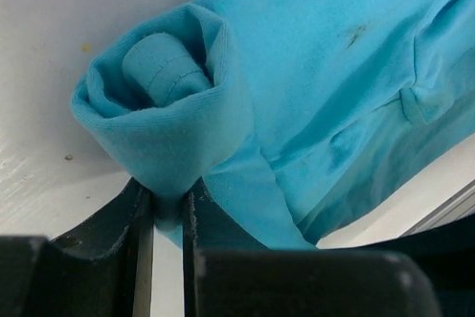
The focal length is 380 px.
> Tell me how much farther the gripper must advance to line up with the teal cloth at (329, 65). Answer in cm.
4.4
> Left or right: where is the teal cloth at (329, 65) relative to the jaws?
right
